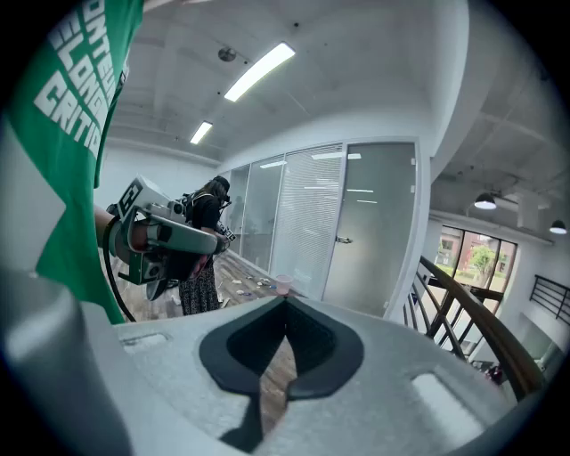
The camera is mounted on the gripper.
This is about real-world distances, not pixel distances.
**Question:** What's the spatial distance between the point at (278, 218) and the point at (352, 142)?
**Answer:** Best guess: 5.5 feet.

**Question:** camera to the point at (264, 155) distance pls
**Answer:** It's about 8.9 feet away.

**Question:** For this image, is the point at (353, 183) less than 3 feet away from the camera?
**Answer:** no

**Question:** For this photo, is the point at (305, 153) or the point at (209, 117) closer to the camera?
**Answer:** It's the point at (305, 153).

**Question:** Checking: how far is the point at (352, 142) from my camera right now?
**Answer:** It's roughly 5.0 feet from the lens.

**Question:** Estimate the true distance between the point at (247, 192) and the point at (305, 153).
**Answer:** Just about 5.5 feet.

